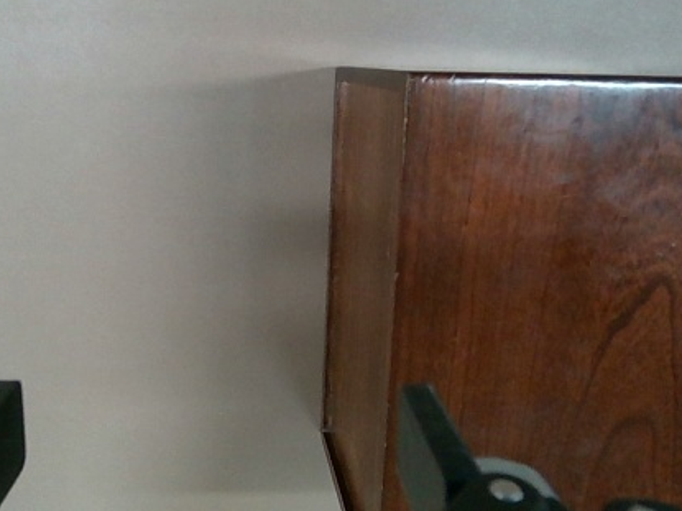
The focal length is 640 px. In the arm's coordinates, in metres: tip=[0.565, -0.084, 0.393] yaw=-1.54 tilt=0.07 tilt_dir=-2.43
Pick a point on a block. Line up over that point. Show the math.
Block: pixel (549, 242)
Where the gripper would land: (218, 183)
Error right in the image ≈ 0.187 m
Error up in the image ≈ -0.006 m
Image right, in the arm's axes = (cos(yaw), sin(yaw)) = (cos(-1.54), sin(-1.54)) = (0.031, -1.000)
Image up, in the arm's axes = (-sin(yaw), cos(yaw)) = (1.000, 0.031)
Move = error right * image right + error up * image up = 0.187 * (0.031, -1.000) + (-0.006) * (1.000, 0.031) = (0.000, -0.187) m
New position = tip + move = (0.565, -0.084) + (0.000, -0.187) = (0.565, -0.271) m
Length of the move = sqrt(0.000^2 + (-0.187)^2) = 0.187 m
Lined up to begin with (within 0.02 m)? 0.187 >= 0.02, so no
